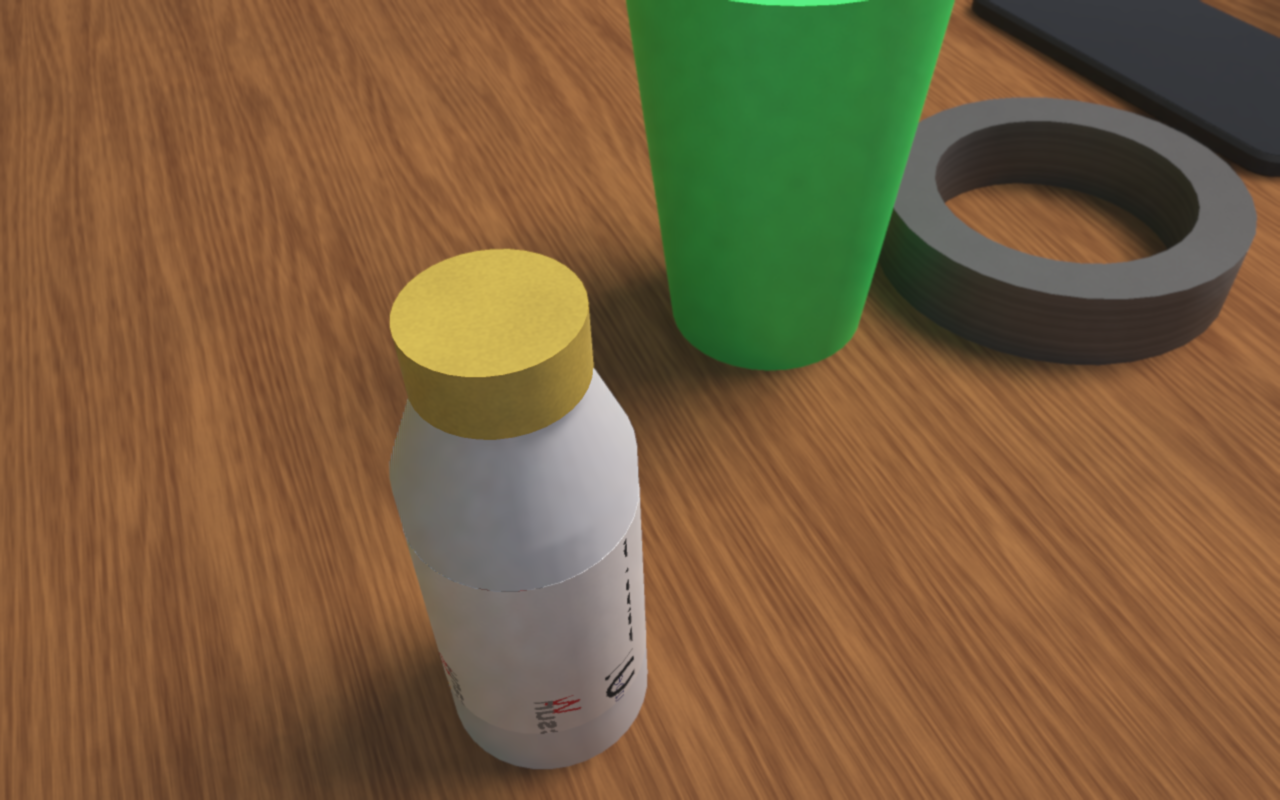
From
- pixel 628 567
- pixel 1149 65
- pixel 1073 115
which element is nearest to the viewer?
pixel 628 567

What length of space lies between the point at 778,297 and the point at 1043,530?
8.8cm

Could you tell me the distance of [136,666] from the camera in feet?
0.795

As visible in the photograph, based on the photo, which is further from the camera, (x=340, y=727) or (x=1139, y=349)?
(x=1139, y=349)

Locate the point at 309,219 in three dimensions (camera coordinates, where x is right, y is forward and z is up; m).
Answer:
(-0.112, 0.365, 0.061)

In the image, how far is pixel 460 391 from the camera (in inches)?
6.08

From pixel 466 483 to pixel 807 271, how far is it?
138 millimetres

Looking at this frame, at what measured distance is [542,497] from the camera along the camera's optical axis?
16.8 cm

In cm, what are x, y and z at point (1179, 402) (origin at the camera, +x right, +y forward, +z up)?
(14.6, 29.1, -0.1)

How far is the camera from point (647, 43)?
0.807 ft

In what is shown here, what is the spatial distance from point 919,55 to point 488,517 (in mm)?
146

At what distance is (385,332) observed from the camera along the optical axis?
0.322 metres

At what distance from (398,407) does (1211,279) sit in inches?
8.83

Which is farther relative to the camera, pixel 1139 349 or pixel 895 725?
pixel 1139 349

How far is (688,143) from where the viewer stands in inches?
10.04

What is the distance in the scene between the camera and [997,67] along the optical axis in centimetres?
42.5

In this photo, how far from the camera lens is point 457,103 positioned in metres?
0.417

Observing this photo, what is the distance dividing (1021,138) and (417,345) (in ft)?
0.870

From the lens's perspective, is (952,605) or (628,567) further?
(952,605)

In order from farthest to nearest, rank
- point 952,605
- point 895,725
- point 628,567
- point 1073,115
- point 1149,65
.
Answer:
point 1149,65
point 1073,115
point 952,605
point 895,725
point 628,567

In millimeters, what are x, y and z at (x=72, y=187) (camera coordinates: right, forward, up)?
(-202, 383, 76)

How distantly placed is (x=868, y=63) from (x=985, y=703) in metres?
0.139

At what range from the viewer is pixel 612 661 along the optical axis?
20.5cm
